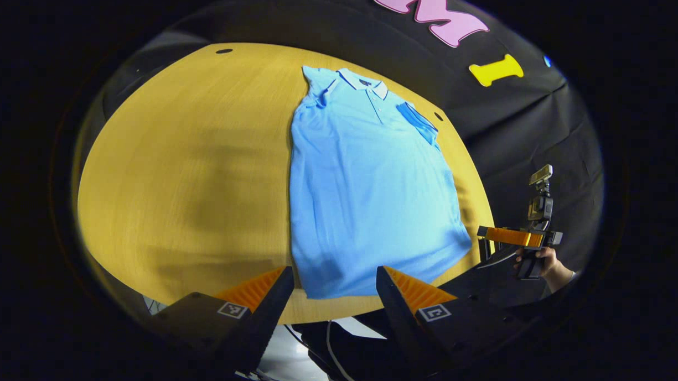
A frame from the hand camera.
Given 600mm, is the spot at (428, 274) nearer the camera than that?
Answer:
yes
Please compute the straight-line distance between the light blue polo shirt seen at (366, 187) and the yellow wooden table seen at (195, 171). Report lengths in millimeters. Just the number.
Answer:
233
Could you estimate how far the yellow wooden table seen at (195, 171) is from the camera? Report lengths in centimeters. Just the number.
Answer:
15.9
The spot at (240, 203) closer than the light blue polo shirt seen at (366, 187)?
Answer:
yes
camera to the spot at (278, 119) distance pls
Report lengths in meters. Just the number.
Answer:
0.245
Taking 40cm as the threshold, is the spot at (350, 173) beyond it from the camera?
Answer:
no
